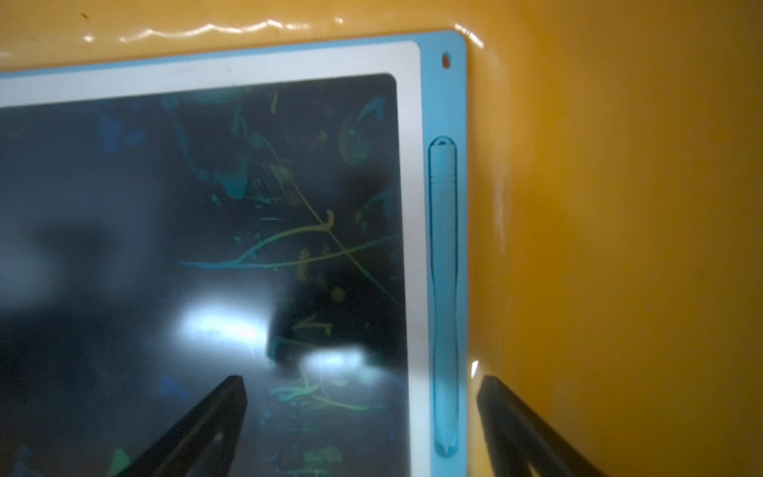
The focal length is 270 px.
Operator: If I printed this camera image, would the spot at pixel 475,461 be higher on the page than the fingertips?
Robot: no
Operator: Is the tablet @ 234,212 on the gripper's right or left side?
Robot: left
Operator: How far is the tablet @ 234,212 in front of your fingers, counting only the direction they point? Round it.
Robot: 1 in
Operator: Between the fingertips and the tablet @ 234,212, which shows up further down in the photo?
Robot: the fingertips
